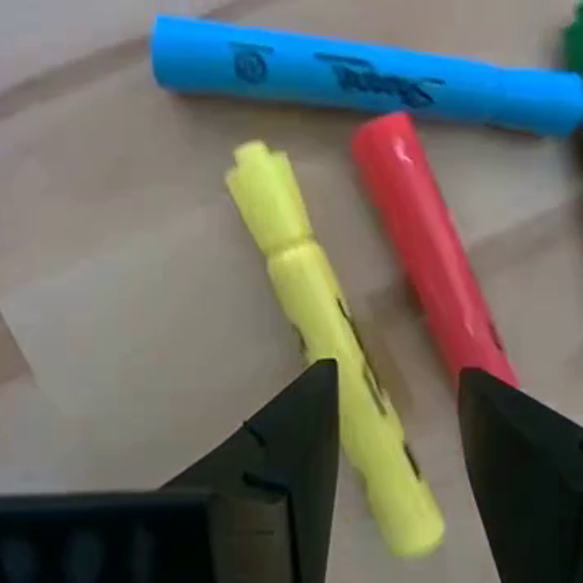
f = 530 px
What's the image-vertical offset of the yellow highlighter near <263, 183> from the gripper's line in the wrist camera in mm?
Up 36 millimeters.
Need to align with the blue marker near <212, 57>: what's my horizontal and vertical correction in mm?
Left 47 millimeters, then up 67 millimeters.
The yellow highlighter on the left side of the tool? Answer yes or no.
Yes.
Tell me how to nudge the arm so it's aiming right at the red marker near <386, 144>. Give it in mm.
Left 2 millimeters, then up 46 millimeters.
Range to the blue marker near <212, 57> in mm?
Roughly 133 millimeters.
